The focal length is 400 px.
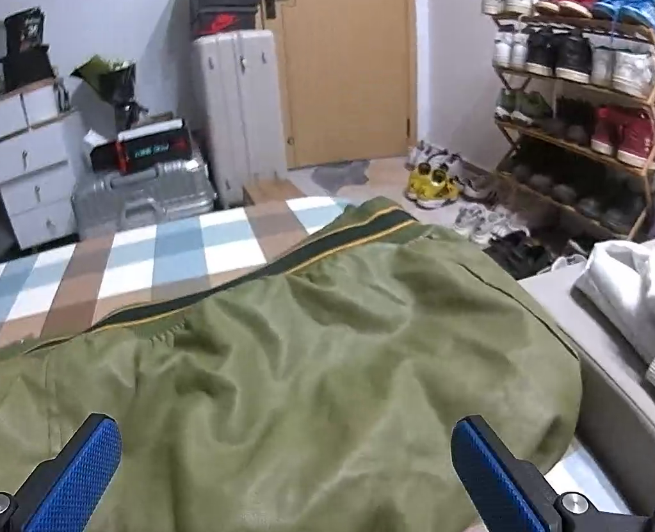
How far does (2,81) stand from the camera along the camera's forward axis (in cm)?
96.9

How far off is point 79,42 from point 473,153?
183.8 centimetres

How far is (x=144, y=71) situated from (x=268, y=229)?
1437mm

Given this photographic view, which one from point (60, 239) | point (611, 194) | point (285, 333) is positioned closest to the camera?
point (285, 333)

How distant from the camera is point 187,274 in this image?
390 mm

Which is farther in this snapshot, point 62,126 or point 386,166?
point 386,166

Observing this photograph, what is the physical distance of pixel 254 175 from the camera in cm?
139.2

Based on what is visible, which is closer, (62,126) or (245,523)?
(245,523)

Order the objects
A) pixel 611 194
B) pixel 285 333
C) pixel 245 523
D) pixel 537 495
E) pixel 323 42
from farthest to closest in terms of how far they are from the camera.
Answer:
pixel 323 42 → pixel 611 194 → pixel 285 333 → pixel 245 523 → pixel 537 495

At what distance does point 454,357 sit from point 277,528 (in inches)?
4.63

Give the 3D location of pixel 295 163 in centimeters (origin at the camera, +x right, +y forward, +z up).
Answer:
(-15.2, 193.2, 51.2)

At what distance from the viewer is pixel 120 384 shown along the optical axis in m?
0.174

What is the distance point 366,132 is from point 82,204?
1.432 meters

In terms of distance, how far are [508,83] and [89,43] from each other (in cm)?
169.7

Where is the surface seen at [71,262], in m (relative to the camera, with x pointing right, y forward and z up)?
(-0.317, 0.421, 0.011)

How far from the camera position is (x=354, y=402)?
17.0 centimetres

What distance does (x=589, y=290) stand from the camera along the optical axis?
0.260m

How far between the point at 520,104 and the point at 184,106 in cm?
135.9

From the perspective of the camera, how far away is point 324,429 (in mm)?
160

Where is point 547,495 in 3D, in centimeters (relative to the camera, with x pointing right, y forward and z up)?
(5.0, 6.7, -4.9)

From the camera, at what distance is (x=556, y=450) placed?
0.174 m

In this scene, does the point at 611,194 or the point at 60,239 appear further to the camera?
the point at 60,239

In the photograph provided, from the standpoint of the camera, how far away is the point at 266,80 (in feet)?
4.083
